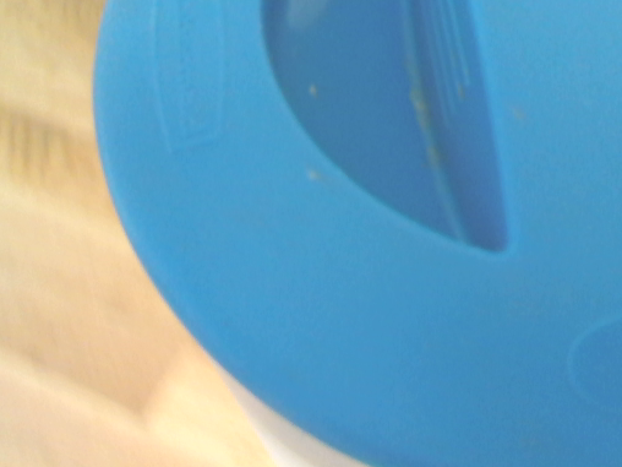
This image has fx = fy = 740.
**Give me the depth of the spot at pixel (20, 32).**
50.1 centimetres

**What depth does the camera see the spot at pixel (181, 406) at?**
43.2 centimetres

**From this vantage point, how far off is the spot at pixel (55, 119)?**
48.5 centimetres

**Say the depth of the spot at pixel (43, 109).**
48.7 centimetres

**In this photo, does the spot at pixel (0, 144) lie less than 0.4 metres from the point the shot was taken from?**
no

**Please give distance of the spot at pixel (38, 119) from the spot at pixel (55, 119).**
1.1 centimetres

